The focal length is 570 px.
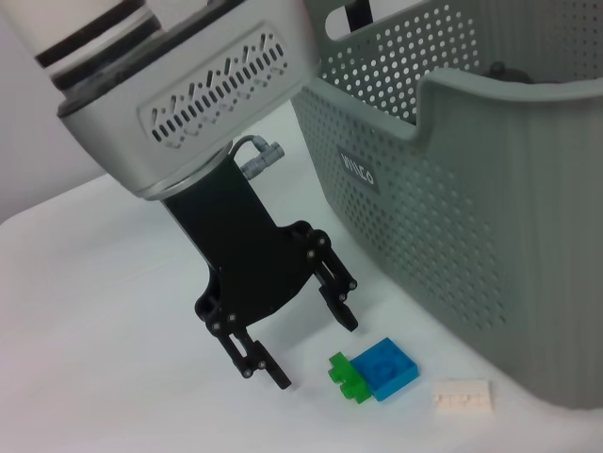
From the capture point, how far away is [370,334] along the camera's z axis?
15.40 inches

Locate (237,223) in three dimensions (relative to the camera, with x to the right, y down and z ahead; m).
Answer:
(-0.036, -0.004, 0.299)

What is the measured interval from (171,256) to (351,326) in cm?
23.4

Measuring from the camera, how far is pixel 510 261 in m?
0.258

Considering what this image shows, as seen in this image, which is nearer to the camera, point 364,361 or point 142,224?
point 364,361

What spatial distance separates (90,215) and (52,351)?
0.225 metres

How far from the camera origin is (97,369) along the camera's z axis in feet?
1.480

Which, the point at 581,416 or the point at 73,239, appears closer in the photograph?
the point at 581,416

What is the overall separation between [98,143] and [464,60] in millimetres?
422

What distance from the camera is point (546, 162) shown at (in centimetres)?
20.8

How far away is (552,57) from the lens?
0.518 metres

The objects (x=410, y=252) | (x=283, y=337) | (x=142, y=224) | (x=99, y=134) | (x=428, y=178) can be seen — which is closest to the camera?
(x=99, y=134)

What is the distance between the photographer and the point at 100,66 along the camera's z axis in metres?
0.233

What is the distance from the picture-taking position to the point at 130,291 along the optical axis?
0.523 m

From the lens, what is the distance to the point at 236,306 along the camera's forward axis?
32.0cm

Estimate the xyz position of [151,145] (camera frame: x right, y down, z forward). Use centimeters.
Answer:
(-6.5, -3.5, 23.9)

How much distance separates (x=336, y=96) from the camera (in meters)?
0.338

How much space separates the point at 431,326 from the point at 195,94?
22.6cm

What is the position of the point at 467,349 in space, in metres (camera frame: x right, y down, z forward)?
(0.100, 0.074, 0.356)

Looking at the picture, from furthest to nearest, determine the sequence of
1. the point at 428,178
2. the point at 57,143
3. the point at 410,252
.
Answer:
the point at 57,143 > the point at 410,252 > the point at 428,178

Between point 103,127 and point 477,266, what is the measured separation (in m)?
0.185

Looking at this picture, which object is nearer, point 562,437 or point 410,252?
point 562,437

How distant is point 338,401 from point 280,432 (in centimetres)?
4.0
